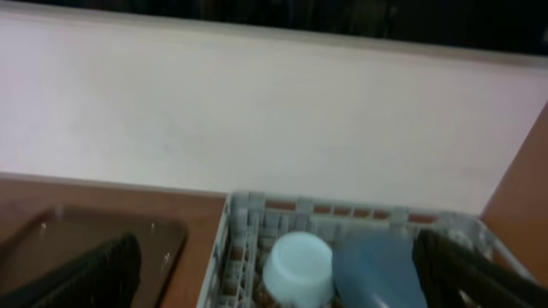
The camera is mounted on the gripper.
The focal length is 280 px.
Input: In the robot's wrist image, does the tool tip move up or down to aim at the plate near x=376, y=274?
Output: down
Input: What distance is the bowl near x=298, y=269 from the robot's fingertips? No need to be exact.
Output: 333 mm
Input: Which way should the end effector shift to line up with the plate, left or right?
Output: right
